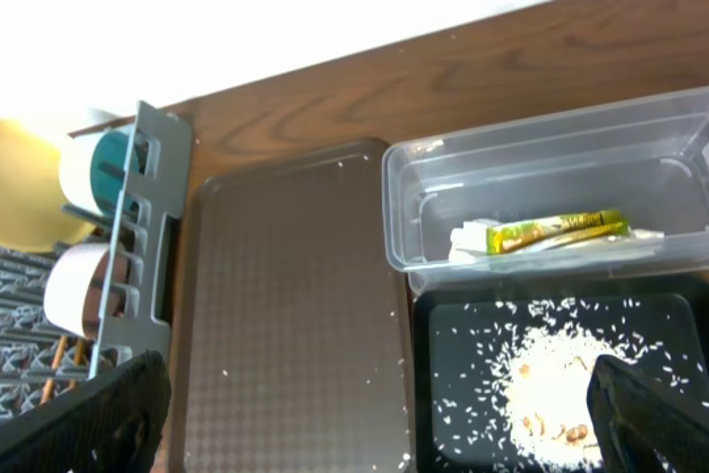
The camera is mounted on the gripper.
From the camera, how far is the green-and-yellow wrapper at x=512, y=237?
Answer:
16.8 inches.
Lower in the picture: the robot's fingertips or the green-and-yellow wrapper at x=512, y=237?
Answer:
The robot's fingertips.
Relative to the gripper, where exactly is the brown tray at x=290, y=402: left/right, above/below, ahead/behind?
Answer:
Left by 3.7 inches, down by 11.7 inches and forward by 11.1 inches.
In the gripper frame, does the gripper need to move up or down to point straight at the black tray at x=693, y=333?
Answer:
Down.
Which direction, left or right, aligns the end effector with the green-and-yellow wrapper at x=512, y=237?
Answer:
Right.
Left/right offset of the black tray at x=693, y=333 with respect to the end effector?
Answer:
Right by 11.4 inches.
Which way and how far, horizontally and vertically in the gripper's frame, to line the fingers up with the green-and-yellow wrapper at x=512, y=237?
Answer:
Right by 5.4 inches and down by 4.2 inches.
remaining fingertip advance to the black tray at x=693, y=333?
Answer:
9.5 inches.
